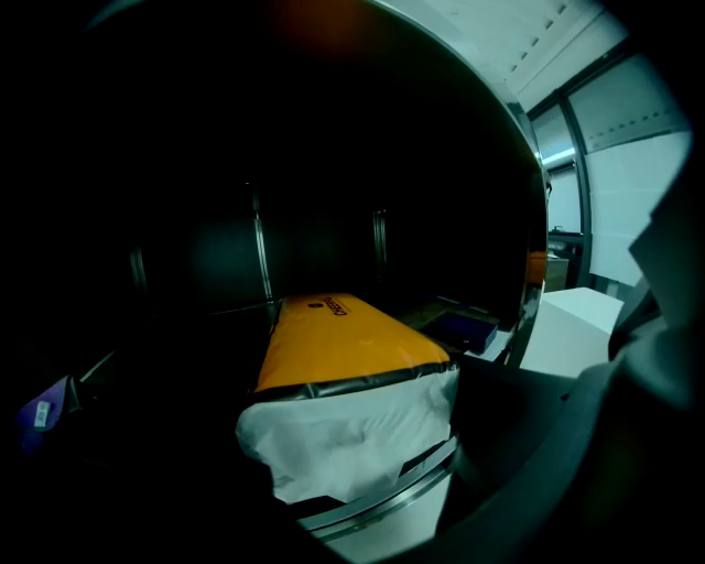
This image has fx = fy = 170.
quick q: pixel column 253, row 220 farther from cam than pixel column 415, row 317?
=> yep
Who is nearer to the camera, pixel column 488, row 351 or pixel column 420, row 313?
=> pixel column 488, row 351
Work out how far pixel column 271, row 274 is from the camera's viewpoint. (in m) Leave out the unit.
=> 0.414
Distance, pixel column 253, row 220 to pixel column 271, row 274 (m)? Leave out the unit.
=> 0.148
